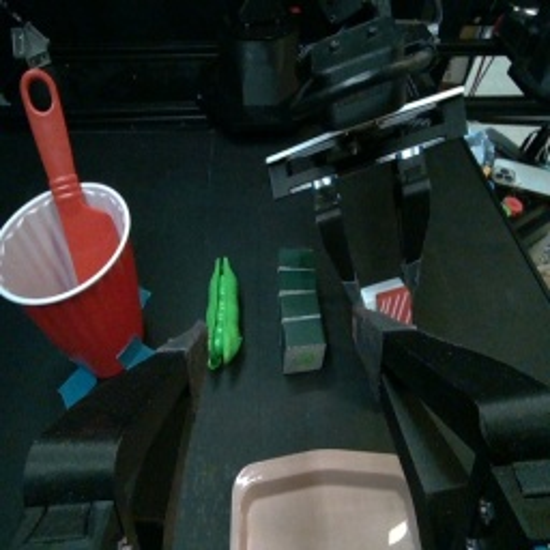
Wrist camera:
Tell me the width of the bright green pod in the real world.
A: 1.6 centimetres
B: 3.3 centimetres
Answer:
B
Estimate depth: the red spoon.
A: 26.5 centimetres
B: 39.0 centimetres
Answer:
A
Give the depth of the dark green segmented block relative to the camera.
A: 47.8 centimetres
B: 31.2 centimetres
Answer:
B
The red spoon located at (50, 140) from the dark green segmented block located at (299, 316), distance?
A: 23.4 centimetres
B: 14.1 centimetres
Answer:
A
